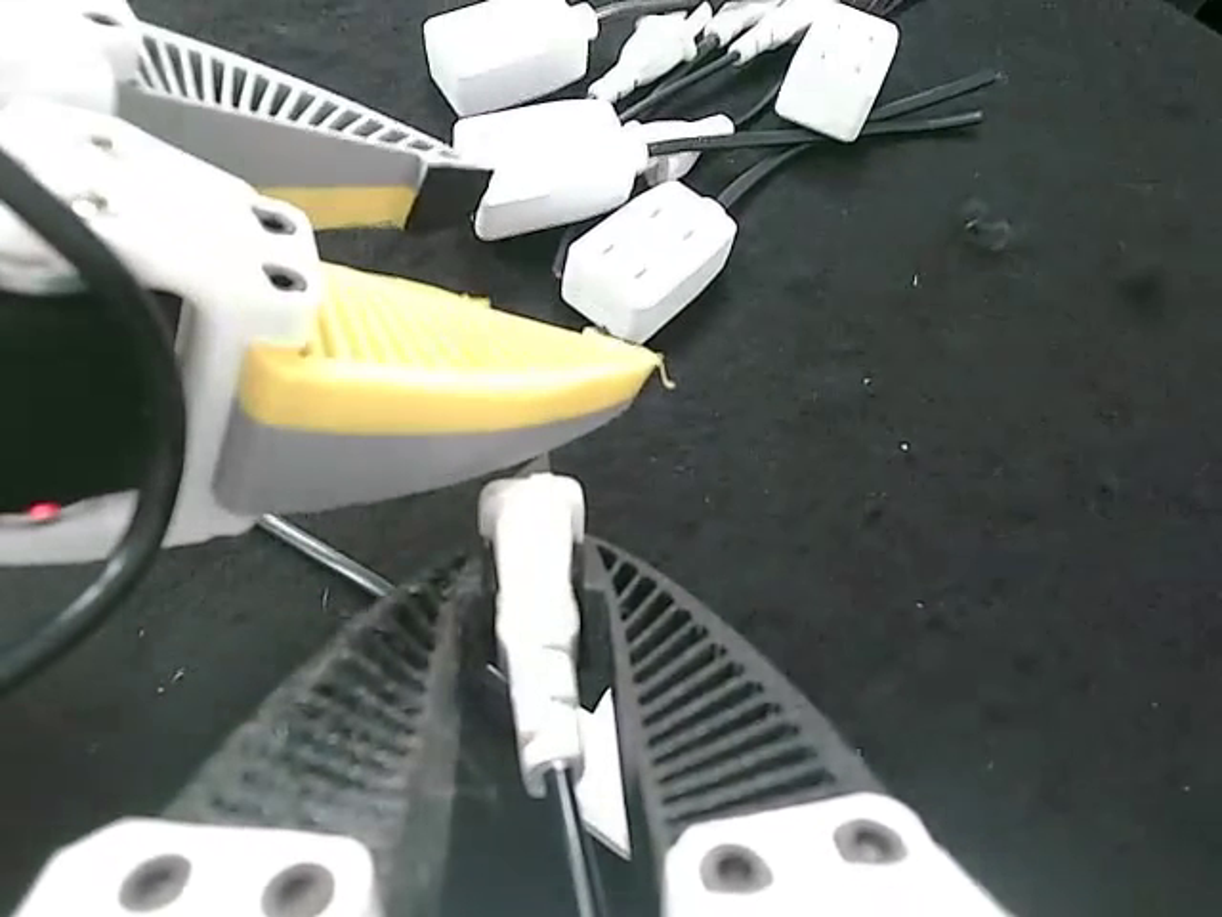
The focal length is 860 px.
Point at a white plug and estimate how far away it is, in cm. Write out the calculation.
Pixel: (499, 52)
Endpoints: (430, 67), (597, 34)
Span in pixels = √((597 − 430)² + (67 − 34)²) = 170 px
Actual span ≈ 6.0 cm
Distance from the camera = focal length × actual span / span in pixels = 860 × 6.0 / 170 = 30.4 cm
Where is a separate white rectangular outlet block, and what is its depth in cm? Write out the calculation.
Pixel: (846, 52)
Endpoints: (797, 52), (879, 89)
Span in pixels = √((879 − 797)² + (89 − 52)²) = 90 px
Actual span ≈ 2.9 cm
Distance from the camera = focal length × actual span / span in pixels = 860 × 2.9 / 90 = 27.7 cm
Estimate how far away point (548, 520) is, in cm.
12.3
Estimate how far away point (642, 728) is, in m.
0.09
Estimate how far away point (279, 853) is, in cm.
7.3
